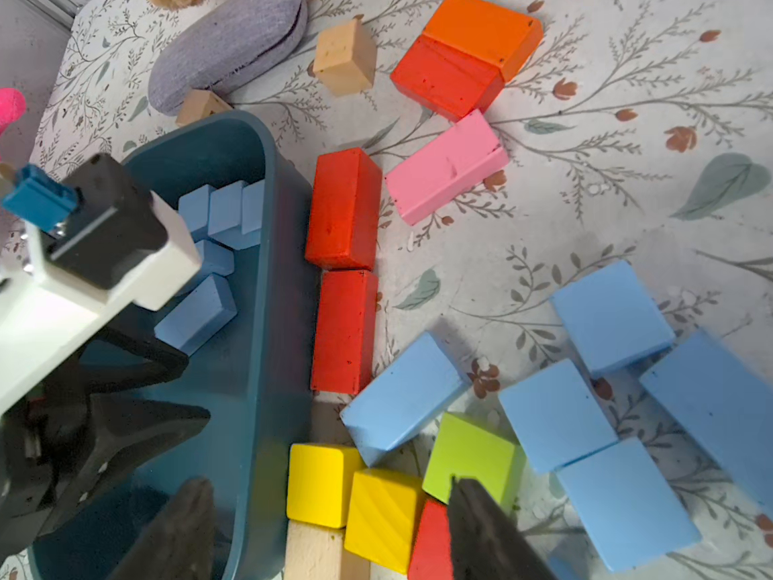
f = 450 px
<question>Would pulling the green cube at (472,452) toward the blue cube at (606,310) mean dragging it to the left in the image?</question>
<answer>no</answer>
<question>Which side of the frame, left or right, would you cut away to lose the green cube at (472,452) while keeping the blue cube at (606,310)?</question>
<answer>left</answer>
